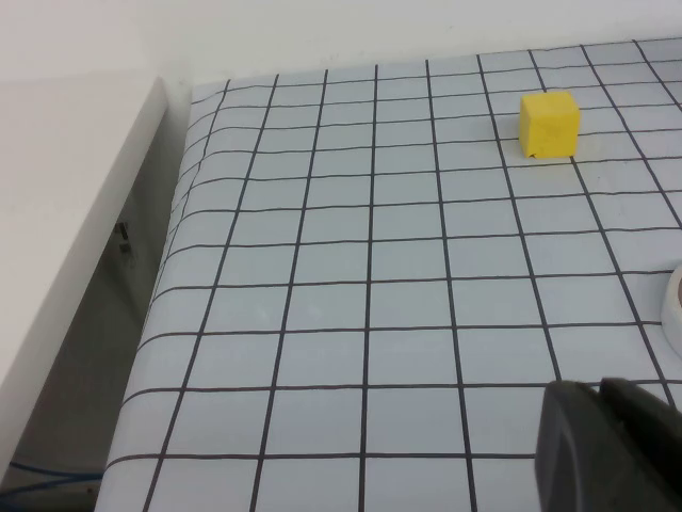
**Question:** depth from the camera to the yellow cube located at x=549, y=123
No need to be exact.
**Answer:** 46 centimetres

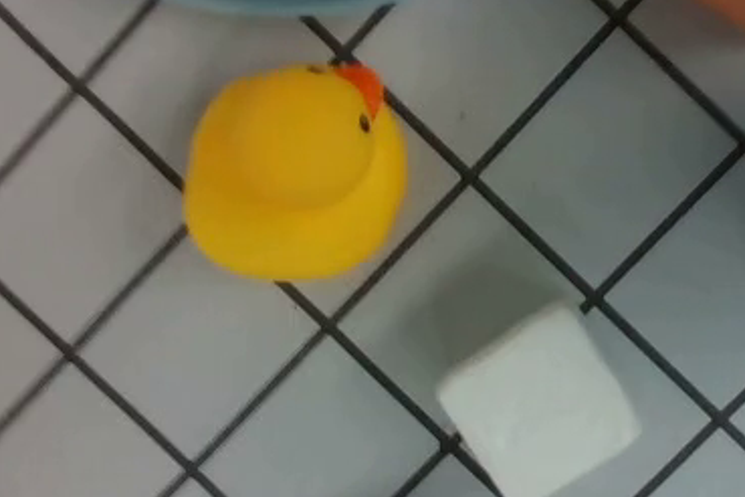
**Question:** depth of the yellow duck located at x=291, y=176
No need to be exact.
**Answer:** 26 centimetres

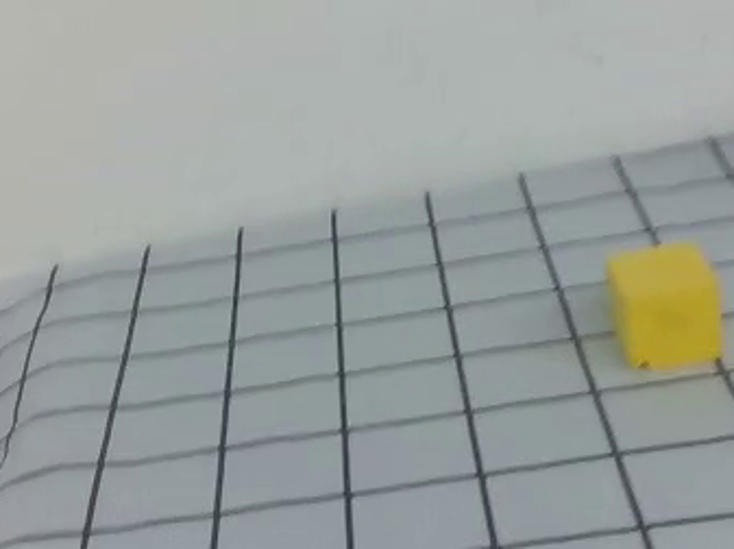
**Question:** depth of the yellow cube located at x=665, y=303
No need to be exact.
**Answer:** 50 centimetres

